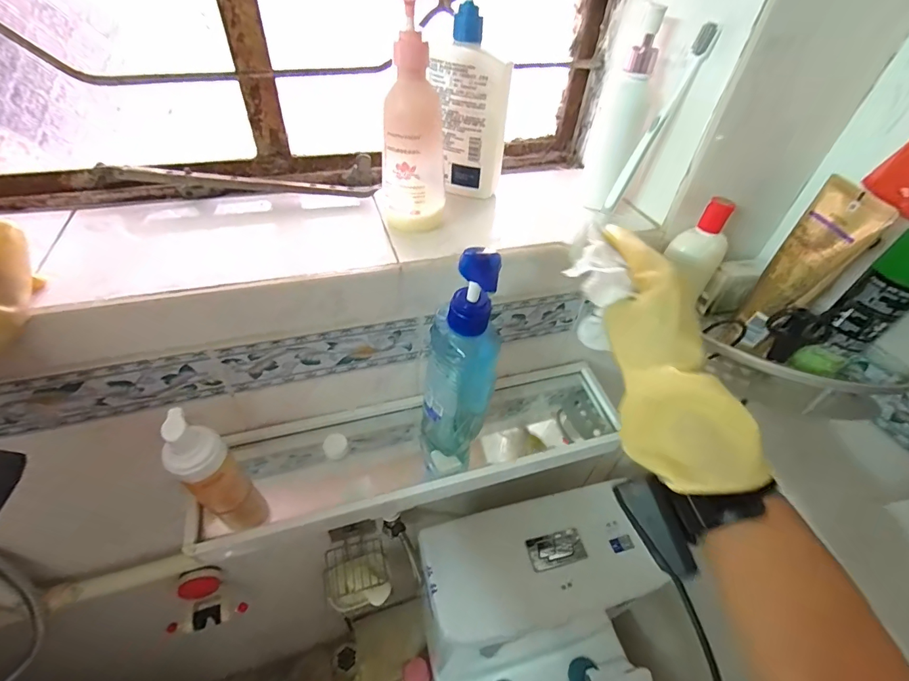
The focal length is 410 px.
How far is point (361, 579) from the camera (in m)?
0.721
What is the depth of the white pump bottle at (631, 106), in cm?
42.4
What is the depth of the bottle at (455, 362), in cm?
39.9
